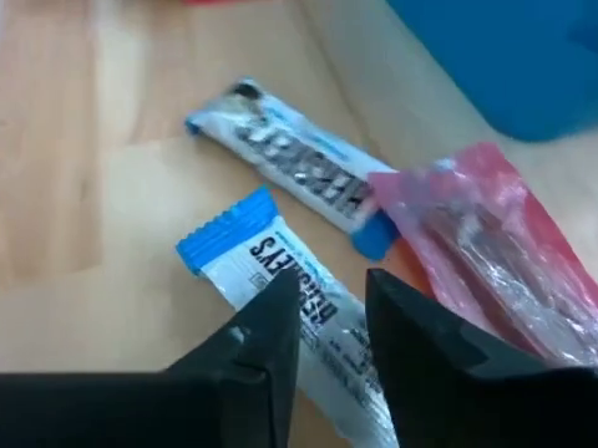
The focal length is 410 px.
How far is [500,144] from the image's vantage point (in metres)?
0.162

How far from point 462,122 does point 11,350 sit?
0.176m

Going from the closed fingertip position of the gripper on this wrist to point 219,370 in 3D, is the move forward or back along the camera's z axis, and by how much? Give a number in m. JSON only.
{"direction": "back", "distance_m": 0.052}

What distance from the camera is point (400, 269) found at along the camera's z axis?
0.427 feet

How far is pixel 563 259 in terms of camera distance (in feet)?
0.408

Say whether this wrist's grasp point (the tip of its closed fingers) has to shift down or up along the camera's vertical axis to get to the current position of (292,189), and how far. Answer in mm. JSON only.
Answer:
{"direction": "up", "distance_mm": 30}

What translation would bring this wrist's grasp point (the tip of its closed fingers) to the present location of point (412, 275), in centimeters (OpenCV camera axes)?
(2.5, -0.2, 2.0)

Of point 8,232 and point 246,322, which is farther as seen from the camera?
point 8,232

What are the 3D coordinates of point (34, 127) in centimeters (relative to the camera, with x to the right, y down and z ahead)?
(-10.2, -3.7, 15.5)

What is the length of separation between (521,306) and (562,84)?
7.8 centimetres

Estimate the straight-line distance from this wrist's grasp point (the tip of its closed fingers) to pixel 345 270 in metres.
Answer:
0.021

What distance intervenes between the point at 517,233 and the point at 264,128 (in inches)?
3.61

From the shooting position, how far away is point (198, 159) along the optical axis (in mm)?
151

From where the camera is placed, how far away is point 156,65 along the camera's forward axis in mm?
178

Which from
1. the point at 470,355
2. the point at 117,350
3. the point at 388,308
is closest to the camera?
the point at 470,355

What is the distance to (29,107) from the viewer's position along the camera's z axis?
16.1 cm

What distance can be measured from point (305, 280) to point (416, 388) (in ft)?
0.138

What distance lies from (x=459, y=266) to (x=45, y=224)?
5.25 inches

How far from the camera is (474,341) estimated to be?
0.067 meters

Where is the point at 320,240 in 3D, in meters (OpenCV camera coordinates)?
(0.007, 0.006, 0.135)

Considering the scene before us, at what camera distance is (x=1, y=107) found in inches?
6.30

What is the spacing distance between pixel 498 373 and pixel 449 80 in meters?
0.157

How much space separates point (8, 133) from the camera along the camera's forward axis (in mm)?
153

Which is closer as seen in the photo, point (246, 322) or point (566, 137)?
point (246, 322)

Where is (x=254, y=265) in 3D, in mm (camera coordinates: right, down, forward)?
(-12, 11, 109)

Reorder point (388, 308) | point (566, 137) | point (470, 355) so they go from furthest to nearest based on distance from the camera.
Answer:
1. point (566, 137)
2. point (388, 308)
3. point (470, 355)
